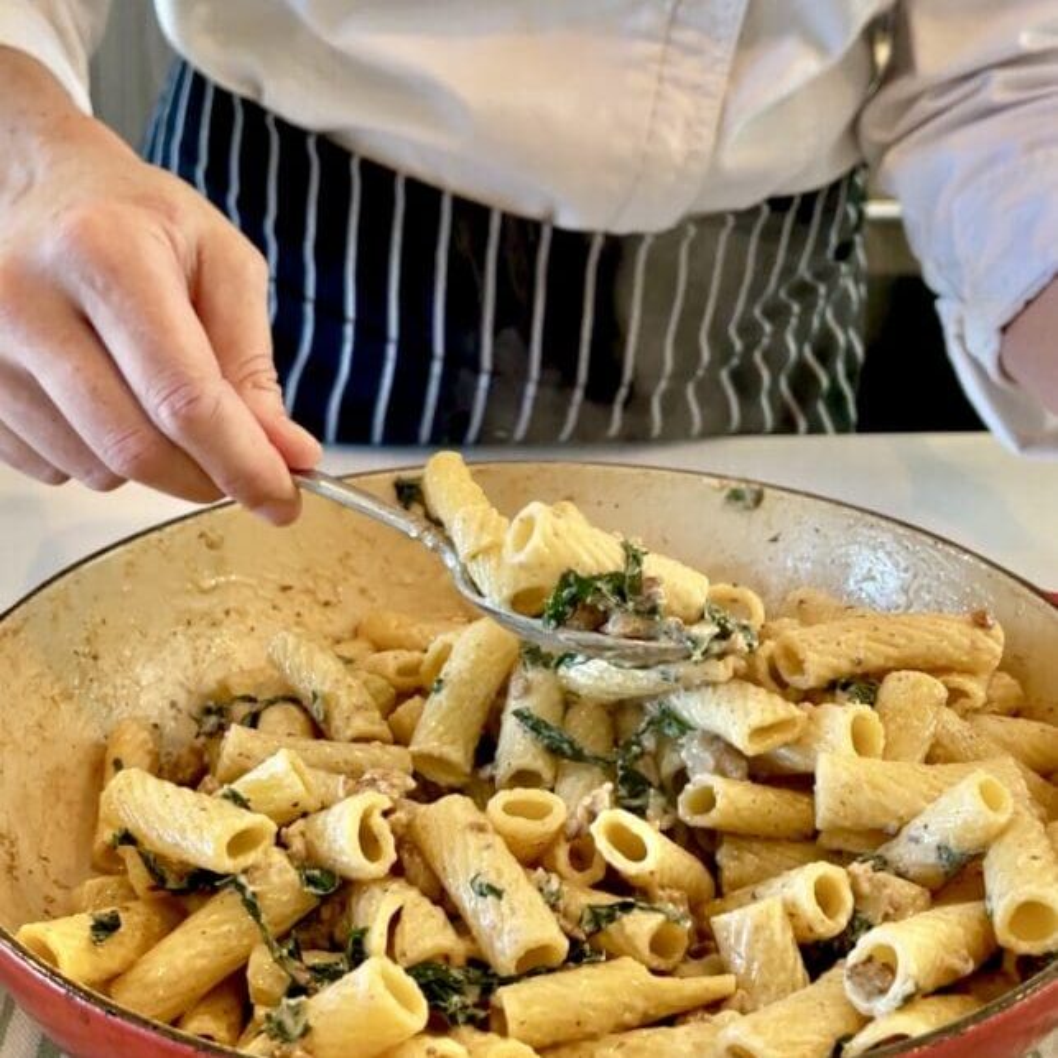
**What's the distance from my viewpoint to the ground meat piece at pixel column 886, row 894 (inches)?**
19.2 inches

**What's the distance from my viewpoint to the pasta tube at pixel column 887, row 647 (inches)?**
21.5 inches

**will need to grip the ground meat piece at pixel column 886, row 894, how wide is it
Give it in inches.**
0.4 inches

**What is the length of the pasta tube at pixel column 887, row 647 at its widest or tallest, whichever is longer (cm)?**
5.2 centimetres

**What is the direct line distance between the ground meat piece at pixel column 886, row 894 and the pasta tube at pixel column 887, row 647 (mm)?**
75 millimetres

